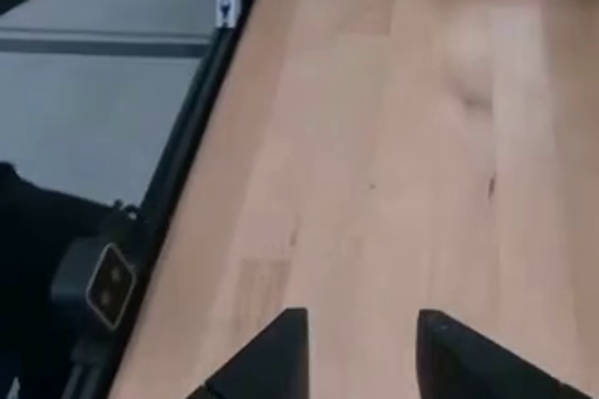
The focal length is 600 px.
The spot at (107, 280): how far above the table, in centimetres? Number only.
4.2

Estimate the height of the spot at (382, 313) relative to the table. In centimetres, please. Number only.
0.0

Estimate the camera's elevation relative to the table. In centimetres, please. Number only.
34.5

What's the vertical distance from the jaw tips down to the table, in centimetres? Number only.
24.5

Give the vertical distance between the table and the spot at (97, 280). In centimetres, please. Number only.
5.0

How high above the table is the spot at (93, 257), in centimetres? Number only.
5.6

